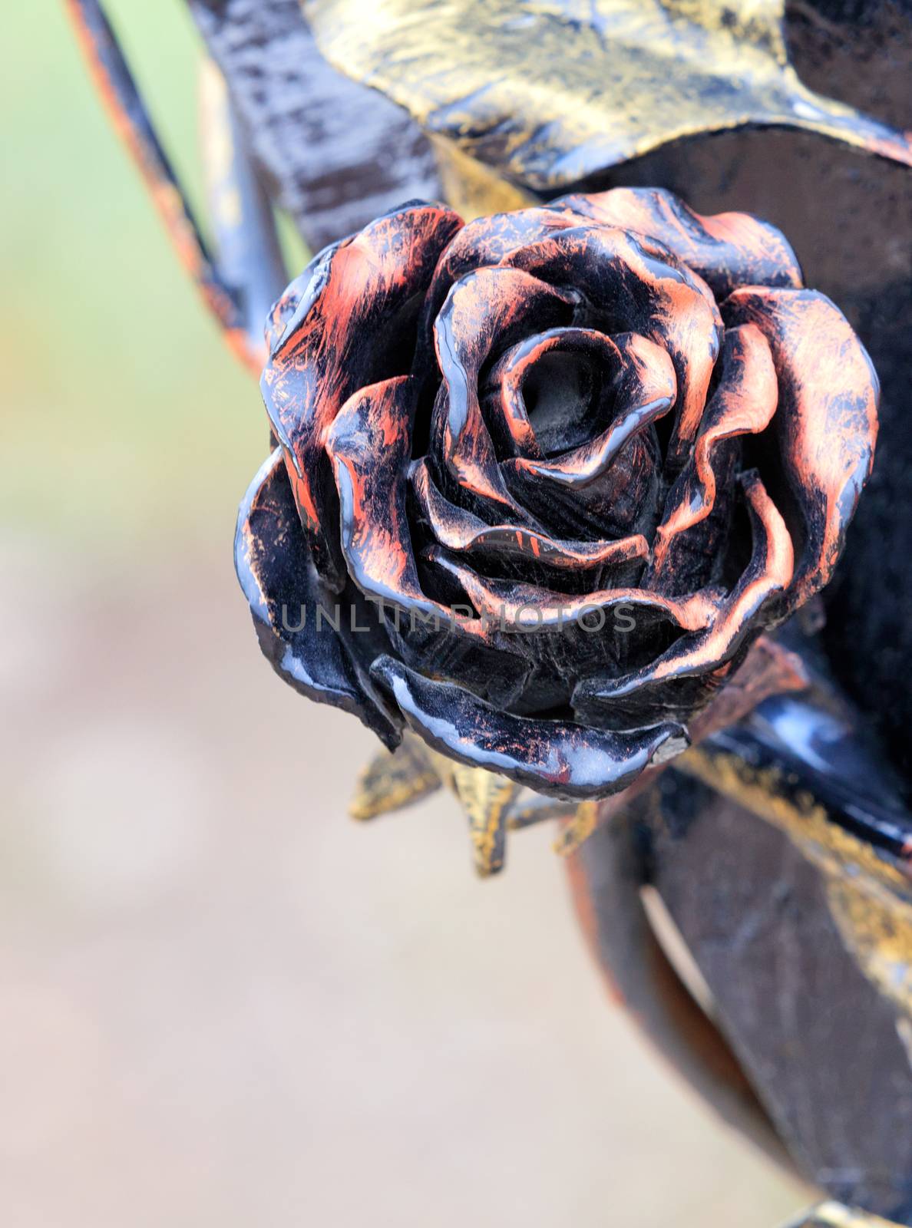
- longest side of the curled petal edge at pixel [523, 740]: 3.6 centimeters.
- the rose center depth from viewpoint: 26.5 centimeters.
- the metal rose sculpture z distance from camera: 24.8 centimeters.
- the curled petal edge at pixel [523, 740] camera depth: 25.3 centimeters.
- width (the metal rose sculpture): 7.8 centimeters.
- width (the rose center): 1.2 centimeters.
